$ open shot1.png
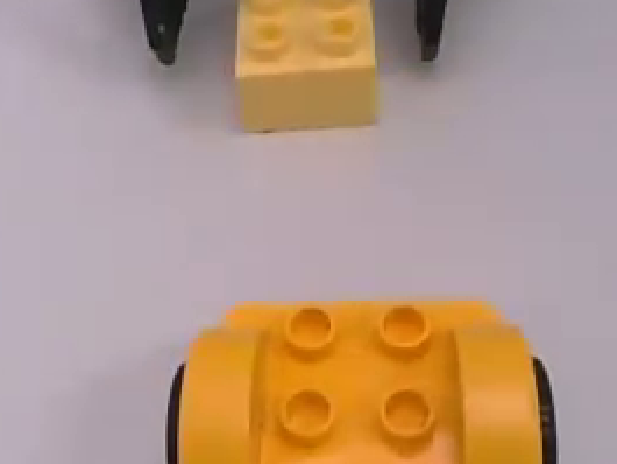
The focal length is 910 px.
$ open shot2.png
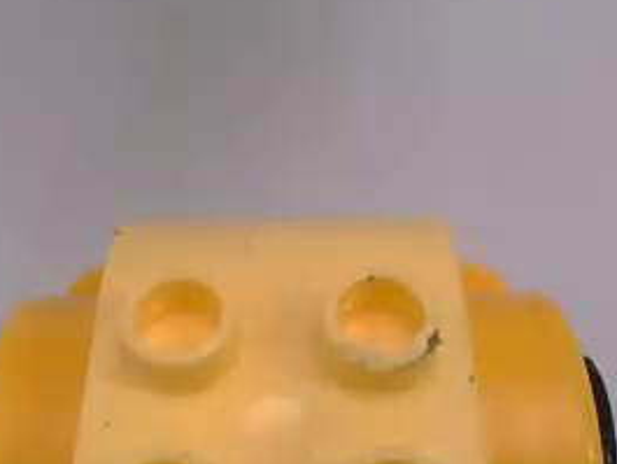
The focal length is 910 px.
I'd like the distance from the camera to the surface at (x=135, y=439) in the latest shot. It's 67 mm away.
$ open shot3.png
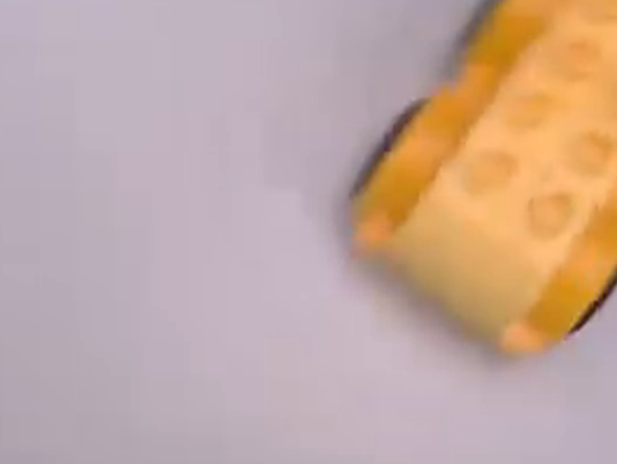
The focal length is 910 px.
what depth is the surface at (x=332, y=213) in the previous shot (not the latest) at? About 133 mm from the camera.
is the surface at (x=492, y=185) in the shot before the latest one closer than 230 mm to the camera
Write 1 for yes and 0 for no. 1
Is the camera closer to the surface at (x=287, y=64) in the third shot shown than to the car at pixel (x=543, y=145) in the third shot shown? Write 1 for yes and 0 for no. 0
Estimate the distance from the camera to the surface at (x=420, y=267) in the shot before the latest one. 78 mm from the camera.
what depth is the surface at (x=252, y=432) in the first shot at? About 140 mm.
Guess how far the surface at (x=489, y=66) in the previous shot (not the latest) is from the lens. About 154 mm from the camera.
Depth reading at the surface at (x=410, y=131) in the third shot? It's 197 mm away.
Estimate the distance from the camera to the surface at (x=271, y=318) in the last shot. 217 mm.
